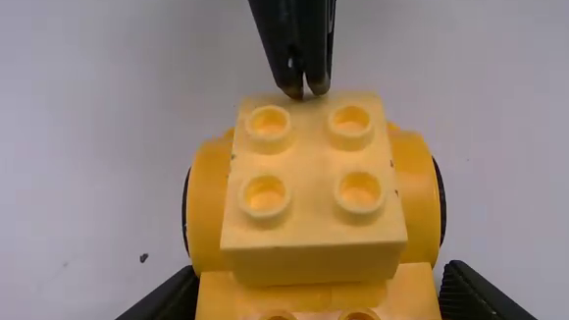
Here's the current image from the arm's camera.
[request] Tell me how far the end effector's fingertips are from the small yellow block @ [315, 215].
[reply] roughly 3.4 cm
